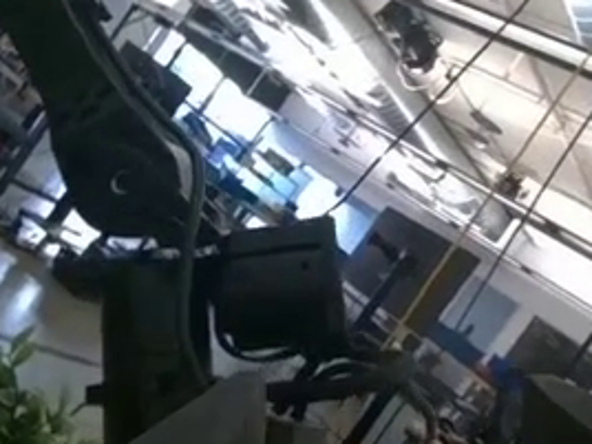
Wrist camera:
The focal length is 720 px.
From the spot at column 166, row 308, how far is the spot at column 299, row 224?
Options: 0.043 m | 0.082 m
0.082 m
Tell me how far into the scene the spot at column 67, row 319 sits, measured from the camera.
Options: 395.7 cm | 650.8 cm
395.7 cm
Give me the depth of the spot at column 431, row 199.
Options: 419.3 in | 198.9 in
198.9 in
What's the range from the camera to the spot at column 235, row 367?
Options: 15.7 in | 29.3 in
15.7 in
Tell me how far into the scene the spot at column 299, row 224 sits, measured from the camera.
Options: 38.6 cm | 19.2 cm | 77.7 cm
38.6 cm
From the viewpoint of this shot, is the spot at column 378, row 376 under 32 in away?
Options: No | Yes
Yes
